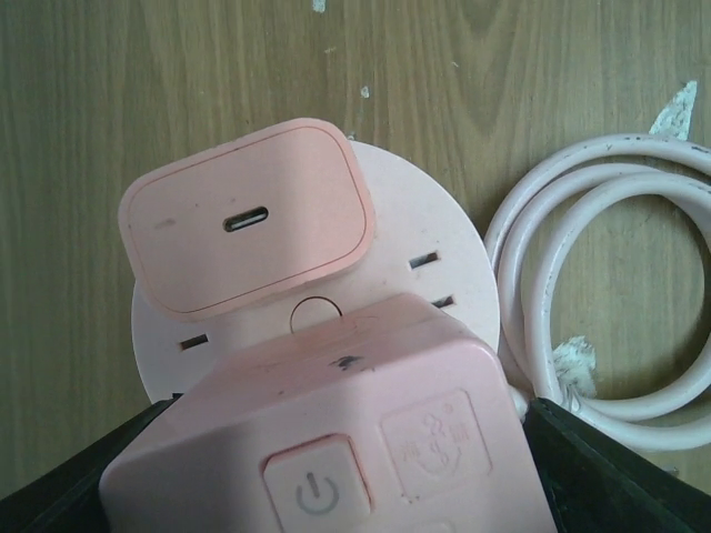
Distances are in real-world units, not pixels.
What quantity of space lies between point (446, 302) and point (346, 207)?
0.054 m

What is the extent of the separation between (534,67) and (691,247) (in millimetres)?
85

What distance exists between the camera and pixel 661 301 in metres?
0.155

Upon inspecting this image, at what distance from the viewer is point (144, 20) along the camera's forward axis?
168mm

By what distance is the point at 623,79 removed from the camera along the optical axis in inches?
6.07

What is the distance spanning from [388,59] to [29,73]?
143 millimetres

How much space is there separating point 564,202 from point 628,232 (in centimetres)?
2.6

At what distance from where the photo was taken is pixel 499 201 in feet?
0.521

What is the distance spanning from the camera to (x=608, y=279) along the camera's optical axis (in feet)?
0.513

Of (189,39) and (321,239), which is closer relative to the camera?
(321,239)

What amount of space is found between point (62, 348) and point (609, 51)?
0.237m

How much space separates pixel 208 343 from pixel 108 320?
79mm

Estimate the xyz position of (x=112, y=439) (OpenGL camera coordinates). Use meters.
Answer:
(-0.040, -0.028, -0.071)

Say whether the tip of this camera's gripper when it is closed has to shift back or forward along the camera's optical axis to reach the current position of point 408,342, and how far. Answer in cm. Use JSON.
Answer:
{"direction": "back", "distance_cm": 2.9}

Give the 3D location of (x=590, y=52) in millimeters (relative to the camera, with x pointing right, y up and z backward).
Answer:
(85, 79, -155)

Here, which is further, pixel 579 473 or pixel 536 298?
pixel 536 298

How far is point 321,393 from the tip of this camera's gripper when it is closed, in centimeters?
4.1

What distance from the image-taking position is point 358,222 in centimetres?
7.4

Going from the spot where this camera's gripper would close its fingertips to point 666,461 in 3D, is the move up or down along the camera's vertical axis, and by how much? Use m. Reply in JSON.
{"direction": "down", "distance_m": 0.035}

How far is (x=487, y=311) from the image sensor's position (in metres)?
0.117

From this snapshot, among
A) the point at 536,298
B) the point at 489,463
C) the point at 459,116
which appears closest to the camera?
the point at 489,463

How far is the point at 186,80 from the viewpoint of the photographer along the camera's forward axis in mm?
167

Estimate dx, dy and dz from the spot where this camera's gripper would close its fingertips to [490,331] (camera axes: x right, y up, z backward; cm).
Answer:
(3.6, 1.8, -2.1)

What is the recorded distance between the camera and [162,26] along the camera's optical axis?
0.550 feet

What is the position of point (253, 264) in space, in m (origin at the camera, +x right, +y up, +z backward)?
(-0.017, 0.001, -0.074)

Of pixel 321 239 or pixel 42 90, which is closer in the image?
pixel 321 239

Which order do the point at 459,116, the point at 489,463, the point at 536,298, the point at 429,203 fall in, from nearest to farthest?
the point at 489,463 → the point at 429,203 → the point at 536,298 → the point at 459,116
